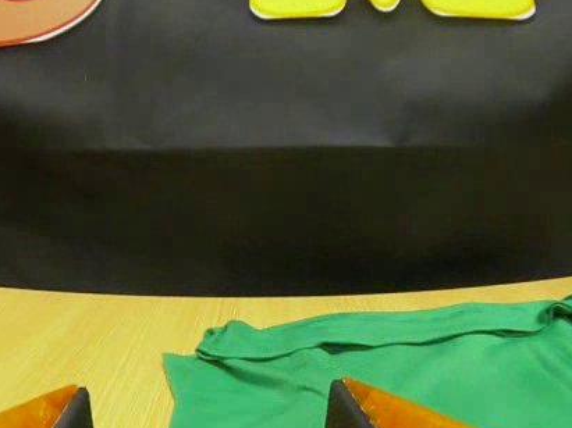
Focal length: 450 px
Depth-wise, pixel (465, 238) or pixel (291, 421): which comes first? pixel (291, 421)
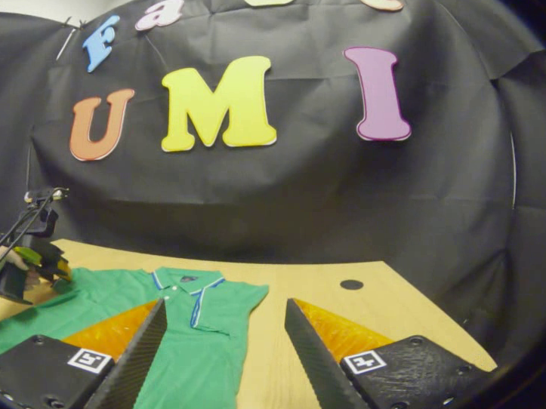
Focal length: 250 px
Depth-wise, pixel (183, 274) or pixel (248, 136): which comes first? pixel (183, 274)
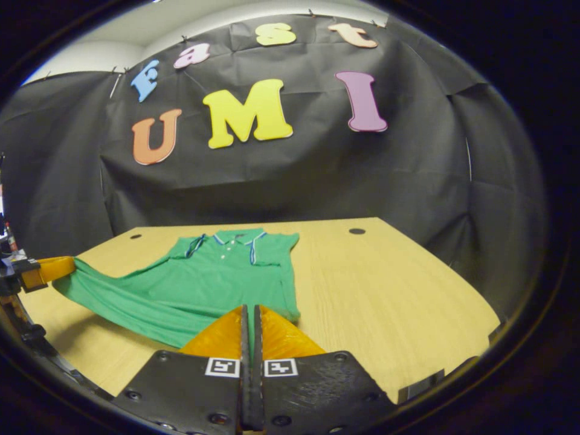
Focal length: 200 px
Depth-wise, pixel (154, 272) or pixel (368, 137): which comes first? pixel (154, 272)
